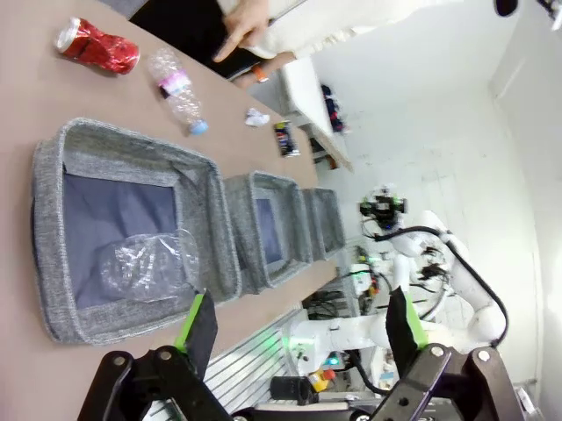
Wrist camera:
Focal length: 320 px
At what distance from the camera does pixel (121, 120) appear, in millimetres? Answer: It's roughly 417 millimetres from the lens.
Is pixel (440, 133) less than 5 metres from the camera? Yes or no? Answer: yes
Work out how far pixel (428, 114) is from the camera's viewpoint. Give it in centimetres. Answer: 337.2 centimetres, roughly.
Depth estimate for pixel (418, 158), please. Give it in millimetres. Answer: It's about 3441 millimetres away.
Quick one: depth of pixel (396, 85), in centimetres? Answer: I'd estimate 310.8 centimetres.
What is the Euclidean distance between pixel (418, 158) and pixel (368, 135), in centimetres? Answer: Straight line: 66.2 centimetres.
